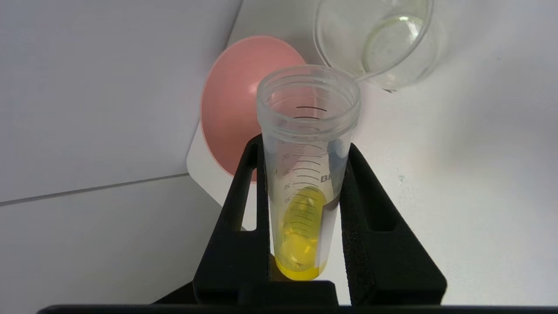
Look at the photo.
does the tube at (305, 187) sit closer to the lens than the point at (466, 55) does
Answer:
Yep.
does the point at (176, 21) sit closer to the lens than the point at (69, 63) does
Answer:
Nope.
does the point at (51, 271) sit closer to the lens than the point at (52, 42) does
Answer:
Nope.
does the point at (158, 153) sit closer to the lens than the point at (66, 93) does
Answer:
Nope.
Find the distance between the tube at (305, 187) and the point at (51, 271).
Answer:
44.8 centimetres.
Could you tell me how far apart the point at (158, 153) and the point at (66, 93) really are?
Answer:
15.2 centimetres.
